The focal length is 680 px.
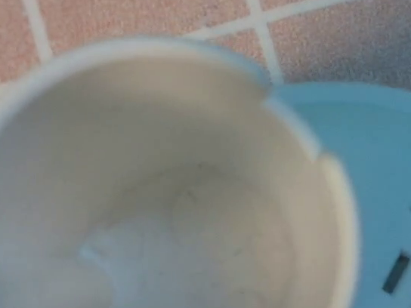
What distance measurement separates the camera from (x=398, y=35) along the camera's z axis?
0.137 metres

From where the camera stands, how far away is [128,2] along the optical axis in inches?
5.49

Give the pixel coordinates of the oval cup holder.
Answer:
(146, 246)

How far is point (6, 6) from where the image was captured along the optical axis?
0.459ft

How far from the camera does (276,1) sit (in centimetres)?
13.9

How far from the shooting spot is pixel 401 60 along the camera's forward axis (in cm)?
13.7

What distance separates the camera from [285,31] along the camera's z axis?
0.138 m

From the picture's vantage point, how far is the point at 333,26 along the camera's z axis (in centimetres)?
13.8
